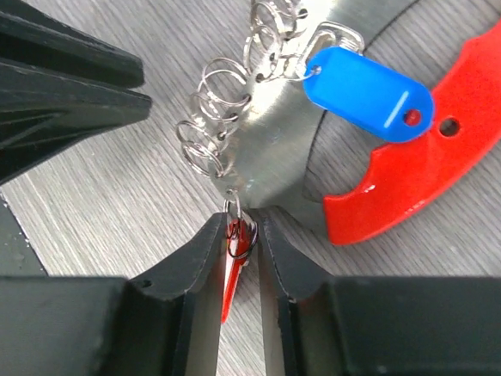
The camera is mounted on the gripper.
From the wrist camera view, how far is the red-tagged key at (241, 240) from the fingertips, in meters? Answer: 0.007
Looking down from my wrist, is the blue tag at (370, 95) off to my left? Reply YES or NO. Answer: NO
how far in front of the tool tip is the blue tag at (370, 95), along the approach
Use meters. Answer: 0.019
